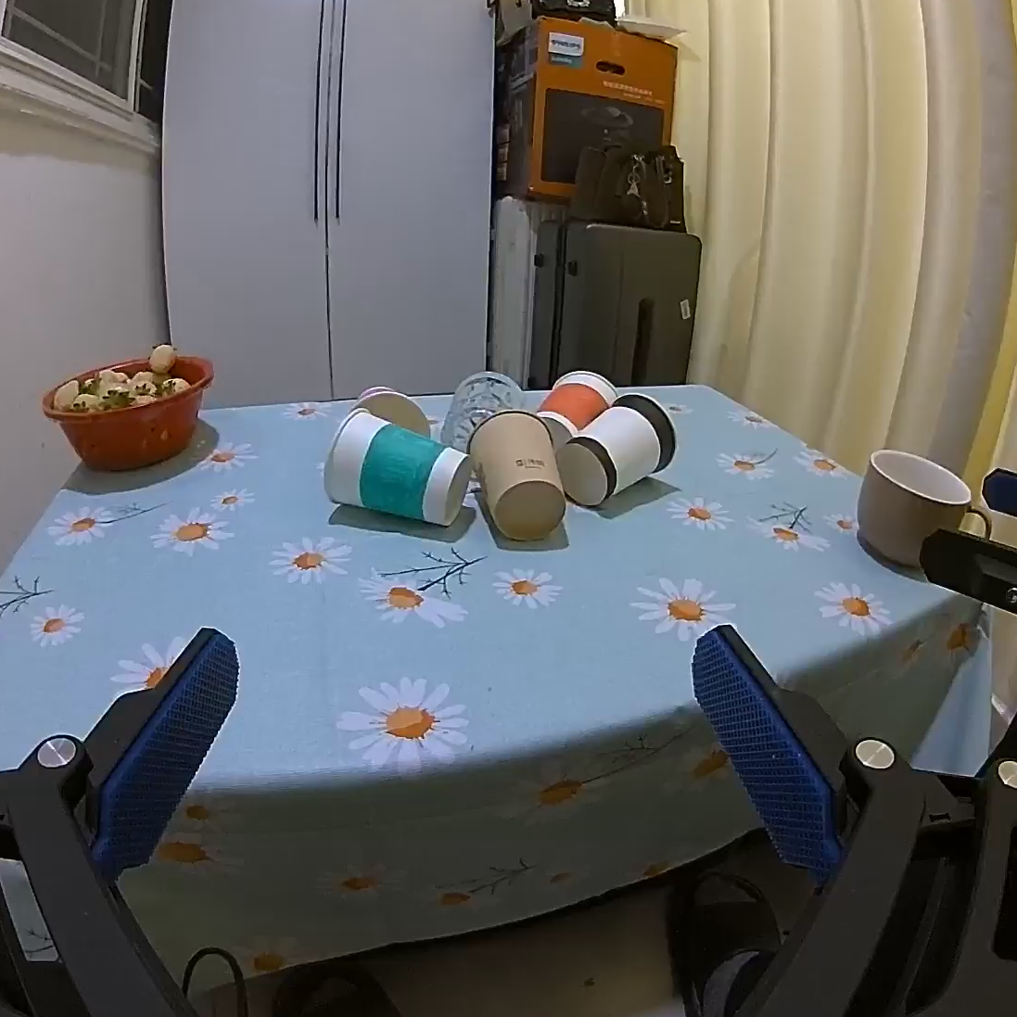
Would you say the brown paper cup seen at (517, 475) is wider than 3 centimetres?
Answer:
yep
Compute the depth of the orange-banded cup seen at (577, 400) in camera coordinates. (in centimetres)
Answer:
approx. 50.9 centimetres
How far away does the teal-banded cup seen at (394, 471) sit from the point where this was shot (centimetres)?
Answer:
approx. 39.7 centimetres
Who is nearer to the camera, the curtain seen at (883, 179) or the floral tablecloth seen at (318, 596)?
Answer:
the floral tablecloth
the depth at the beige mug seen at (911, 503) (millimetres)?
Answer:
approx. 336 millimetres
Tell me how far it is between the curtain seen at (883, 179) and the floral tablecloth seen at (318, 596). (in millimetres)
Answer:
approx. 1148 millimetres
